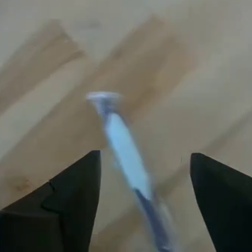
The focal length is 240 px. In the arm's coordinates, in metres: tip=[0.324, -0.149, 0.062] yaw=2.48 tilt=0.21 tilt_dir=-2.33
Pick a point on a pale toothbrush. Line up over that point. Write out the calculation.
Pale toothbrush: at (126, 151)
Where the gripper would land: (138, 137)
Gap right in the picture ≈ -0.008 m
Gap up in the picture ≈ -0.008 m
Picture right, in the arm's axes = (cos(yaw), sin(yaw)) = (cos(2.48), sin(2.48)) = (-0.789, 0.614)
Picture up, in the arm's axes = (-sin(yaw), cos(yaw)) = (-0.614, -0.789)
Move = gap right × picture right + gap up × picture up = -0.008 × (-0.789, 0.614) + (-0.008) × (-0.614, -0.789) = (0.011, 0.001) m
New position = tip + move = (0.324, -0.149) + (0.011, 0.001) = (0.335, -0.148) m
Length of the move = √(0.011² + 0.001²) = 0.011 m
Lined up before moving (within 0.02 m)? 0.011 < 0.02, so yes
